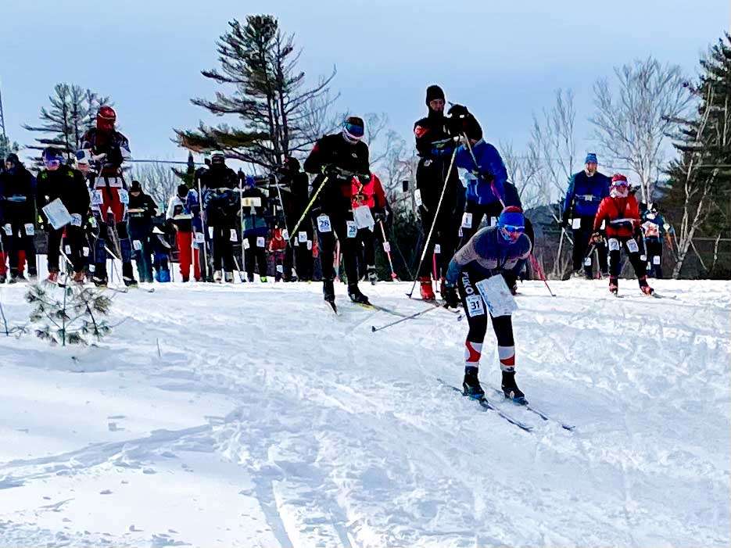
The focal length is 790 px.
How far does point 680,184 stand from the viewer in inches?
1390

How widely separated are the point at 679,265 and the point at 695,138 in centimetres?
852

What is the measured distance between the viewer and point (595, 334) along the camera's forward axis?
8188 millimetres

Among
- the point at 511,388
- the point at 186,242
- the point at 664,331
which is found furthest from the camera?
the point at 186,242

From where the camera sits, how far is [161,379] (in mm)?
6078

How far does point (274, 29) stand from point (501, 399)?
85.8ft

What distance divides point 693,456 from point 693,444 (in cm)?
28

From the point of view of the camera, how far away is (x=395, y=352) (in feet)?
24.7

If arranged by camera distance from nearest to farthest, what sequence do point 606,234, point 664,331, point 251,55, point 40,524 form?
point 40,524
point 664,331
point 606,234
point 251,55

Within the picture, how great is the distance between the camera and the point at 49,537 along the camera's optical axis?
3439mm

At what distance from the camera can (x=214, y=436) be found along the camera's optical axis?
195 inches

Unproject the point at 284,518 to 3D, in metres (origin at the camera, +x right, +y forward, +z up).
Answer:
(-0.40, 3.91, -1.21)

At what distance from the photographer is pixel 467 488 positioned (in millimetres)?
4574

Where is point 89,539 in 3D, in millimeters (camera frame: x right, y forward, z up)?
(-1206, 3461, -1161)

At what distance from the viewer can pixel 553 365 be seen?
294 inches

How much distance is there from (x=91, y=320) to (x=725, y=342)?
6.15 m

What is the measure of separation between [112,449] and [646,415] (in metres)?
4.07

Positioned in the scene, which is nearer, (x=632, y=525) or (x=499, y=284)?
(x=632, y=525)

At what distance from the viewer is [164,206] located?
24.3 m

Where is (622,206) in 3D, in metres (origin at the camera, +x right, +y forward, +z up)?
(3.45, 10.62, 0.90)

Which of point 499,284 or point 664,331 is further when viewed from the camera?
point 664,331

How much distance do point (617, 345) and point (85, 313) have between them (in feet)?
16.6

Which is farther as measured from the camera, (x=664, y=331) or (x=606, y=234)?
(x=606, y=234)
